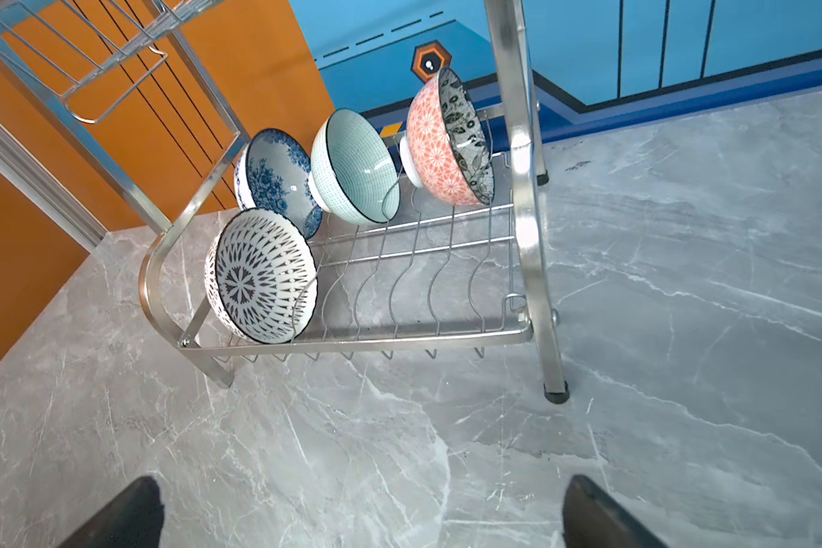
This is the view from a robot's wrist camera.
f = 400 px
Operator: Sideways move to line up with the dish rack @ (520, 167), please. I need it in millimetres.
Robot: right by 82
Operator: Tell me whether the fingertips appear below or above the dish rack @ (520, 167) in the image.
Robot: below
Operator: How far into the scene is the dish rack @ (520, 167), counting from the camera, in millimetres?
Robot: 212
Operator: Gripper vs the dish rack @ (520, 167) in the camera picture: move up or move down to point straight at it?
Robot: up
